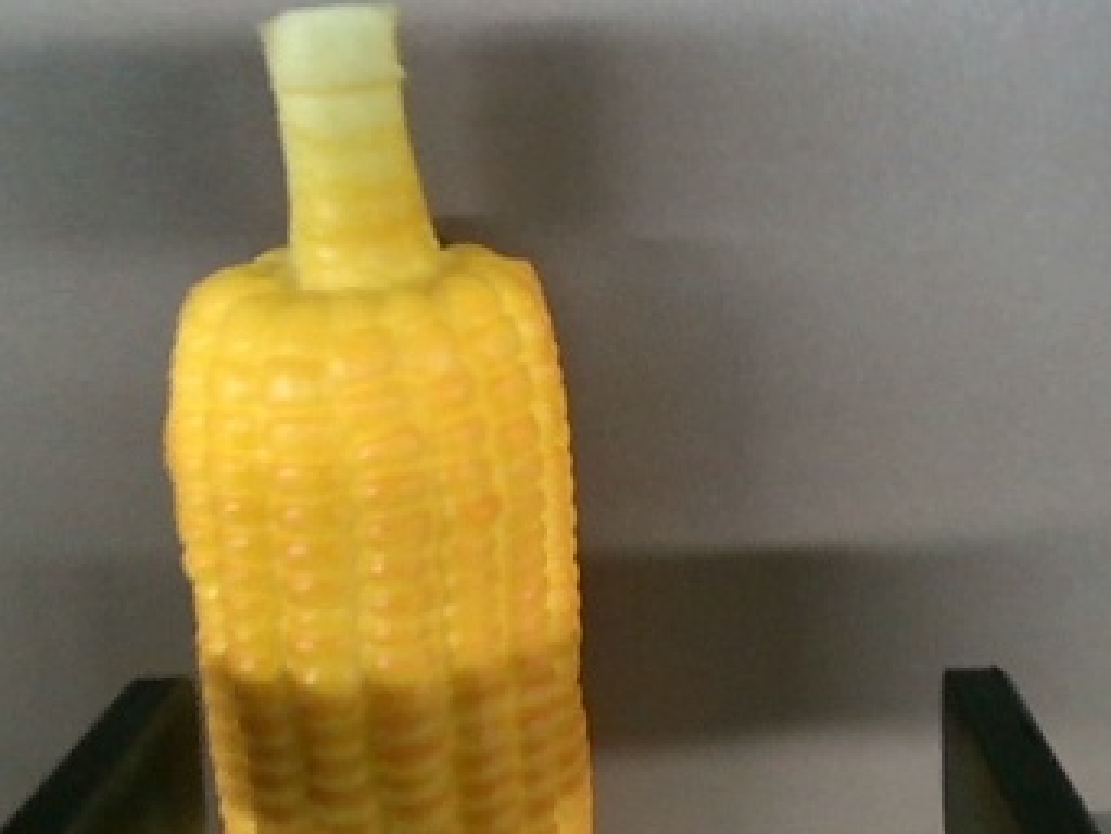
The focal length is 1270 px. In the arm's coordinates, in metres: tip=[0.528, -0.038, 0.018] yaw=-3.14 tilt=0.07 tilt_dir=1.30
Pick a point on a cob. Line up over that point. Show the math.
Cob: at (386, 617)
Where the gripper would land: (576, 688)
Gap right in the picture ≈ -0.020 m
Gap up in the picture ≈ 0.020 m
Picture right, in the arm's axes = (cos(yaw), sin(yaw)) = (cos(-3.14), sin(-3.14)) = (-1.000, -0.002)
Picture up, in the arm's axes = (-sin(yaw), cos(yaw)) = (0.002, -1.000)
Move = gap right × picture right + gap up × picture up = -0.020 × (-1.000, -0.002) + 0.020 × (0.002, -1.000) = (0.020, -0.020) m
Target = tip + move = (0.528, -0.038) + (0.020, -0.020) = (0.548, -0.058) m
Distance to move = √(0.020² + (-0.020)²) = 0.028 m
Lined up to begin with (within 0.02 m)? 0.028 ≥ 0.02, so no
